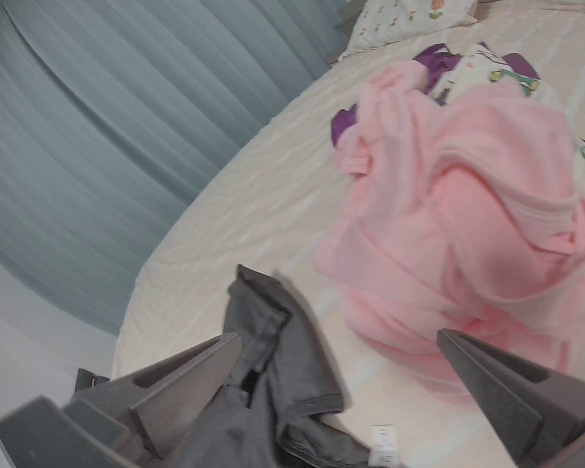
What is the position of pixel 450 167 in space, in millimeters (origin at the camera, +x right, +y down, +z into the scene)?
(77, -33, 84)

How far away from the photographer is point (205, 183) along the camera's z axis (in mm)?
1350

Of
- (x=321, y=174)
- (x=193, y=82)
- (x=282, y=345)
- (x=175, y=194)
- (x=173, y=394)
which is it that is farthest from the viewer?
(x=175, y=194)

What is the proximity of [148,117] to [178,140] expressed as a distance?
0.229 meters

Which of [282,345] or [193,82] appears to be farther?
[193,82]

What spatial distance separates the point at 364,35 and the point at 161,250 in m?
1.336

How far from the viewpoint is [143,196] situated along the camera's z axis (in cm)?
127.3

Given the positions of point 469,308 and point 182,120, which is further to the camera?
point 182,120

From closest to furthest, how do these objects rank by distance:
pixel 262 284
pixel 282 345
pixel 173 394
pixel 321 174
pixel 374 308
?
1. pixel 173 394
2. pixel 374 308
3. pixel 282 345
4. pixel 262 284
5. pixel 321 174

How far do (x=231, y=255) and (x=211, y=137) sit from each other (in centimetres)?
108.2

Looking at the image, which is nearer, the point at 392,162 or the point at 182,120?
the point at 392,162

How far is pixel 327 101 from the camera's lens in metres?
0.562

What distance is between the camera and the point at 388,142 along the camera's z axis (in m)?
0.125

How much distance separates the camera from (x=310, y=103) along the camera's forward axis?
677 mm

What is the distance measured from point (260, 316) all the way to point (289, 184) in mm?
269

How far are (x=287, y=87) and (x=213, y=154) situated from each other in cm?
60.7

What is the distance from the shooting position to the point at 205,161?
1.278m

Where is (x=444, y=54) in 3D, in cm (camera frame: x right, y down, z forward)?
(21.0, -26.9, 20.3)

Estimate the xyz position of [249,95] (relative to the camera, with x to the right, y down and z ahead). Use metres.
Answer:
(-0.280, -0.802, 1.137)

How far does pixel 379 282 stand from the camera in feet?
0.348

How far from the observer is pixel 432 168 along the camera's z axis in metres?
0.091

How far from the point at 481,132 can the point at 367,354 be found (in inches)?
6.62

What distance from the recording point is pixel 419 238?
92 millimetres
